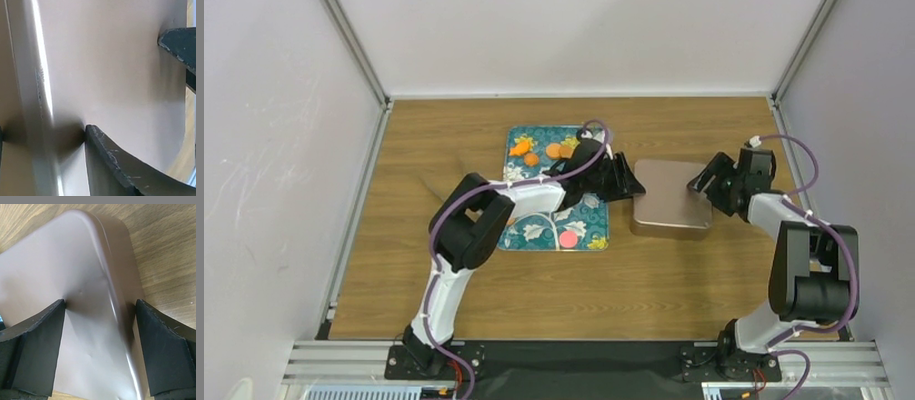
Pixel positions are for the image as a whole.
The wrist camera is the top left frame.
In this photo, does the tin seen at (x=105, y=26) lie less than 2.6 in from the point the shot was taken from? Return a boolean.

false

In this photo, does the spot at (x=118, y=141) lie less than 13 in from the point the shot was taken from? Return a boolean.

true

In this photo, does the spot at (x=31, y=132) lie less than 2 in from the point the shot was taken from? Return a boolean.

false

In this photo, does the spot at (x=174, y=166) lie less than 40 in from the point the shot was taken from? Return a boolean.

true

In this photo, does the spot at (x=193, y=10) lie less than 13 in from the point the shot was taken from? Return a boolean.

false

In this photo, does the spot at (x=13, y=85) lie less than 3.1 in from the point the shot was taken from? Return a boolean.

false

